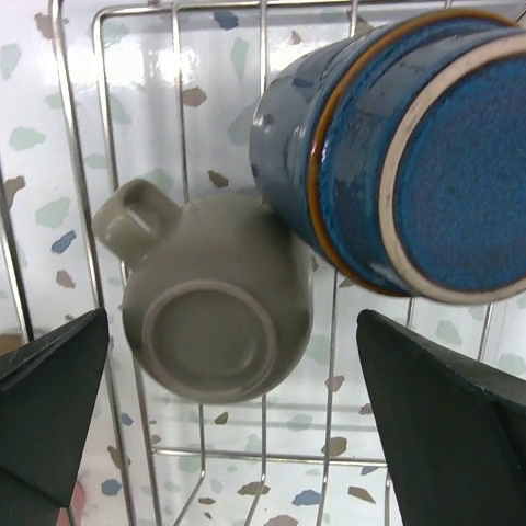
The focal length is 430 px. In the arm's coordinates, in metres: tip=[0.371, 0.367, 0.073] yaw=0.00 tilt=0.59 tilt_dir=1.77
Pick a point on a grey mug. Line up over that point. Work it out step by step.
Grey mug: pixel (206, 322)
Going straight down, the gripper lands at: (231, 321)
Error right in the picture ≈ -0.004 m
Error up in the picture ≈ 0.011 m
Picture right, in the arm's axes = (cos(yaw), sin(yaw)) = (cos(0.00), sin(0.00)) = (1.000, 0.000)
Picture up, in the arm's axes = (-sin(yaw), cos(yaw)) = (0.000, 1.000)
Move = error right × picture right + error up × picture up = -0.004 × (1.000, 0.000) + 0.011 × (0.000, 1.000) = (-0.004, 0.011) m
Target = tip + move = (0.371, 0.367) + (-0.004, 0.011) = (0.367, 0.378) m
Distance to move = √((-0.004)² + 0.011²) = 0.012 m
Already lined up (within 0.02 m)? 0.012 < 0.02, so yes
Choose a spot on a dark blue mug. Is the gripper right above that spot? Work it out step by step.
Dark blue mug: pixel (424, 153)
Going straight down, the gripper lands at: (231, 321)
Error right in the picture ≈ 0.042 m
Error up in the picture ≈ 0.058 m
Picture right, in the arm's axes = (cos(yaw), sin(yaw)) = (cos(0.00), sin(0.00)) = (1.000, 0.000)
Picture up, in the arm's axes = (-sin(yaw), cos(yaw)) = (0.000, 1.000)
Move = error right × picture right + error up × picture up = 0.042 × (1.000, 0.000) + 0.058 × (0.000, 1.000) = (0.042, 0.058) m
Target = tip + move = (0.371, 0.367) + (0.042, 0.058) = (0.413, 0.425) m
Distance to move = √(0.042² + 0.058²) = 0.072 m
Lined up (within 0.02 m)? 0.072 ≥ 0.02, so no
